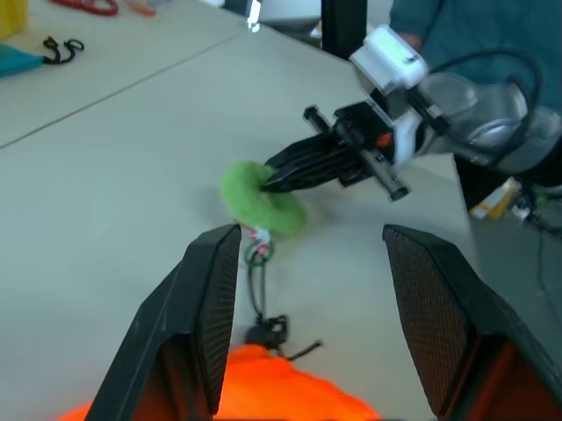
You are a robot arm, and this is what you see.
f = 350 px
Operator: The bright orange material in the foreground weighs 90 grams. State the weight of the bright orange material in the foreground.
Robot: It weighs 90 grams.
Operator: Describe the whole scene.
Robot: A robot arm with a dark gripper reaches over a pale tabletop, touching a soft green object with a dark cord near it. Bright orange material lies in the foreground between two black gripper fingers, and a few other colorful items sit at the far left of the table. Part of a person in teal clothing is visible in the background.
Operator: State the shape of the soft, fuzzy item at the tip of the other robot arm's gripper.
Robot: It is curved like a ring.
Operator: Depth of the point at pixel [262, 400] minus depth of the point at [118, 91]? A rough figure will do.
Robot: -21 cm.
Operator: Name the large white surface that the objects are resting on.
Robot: A tabletop
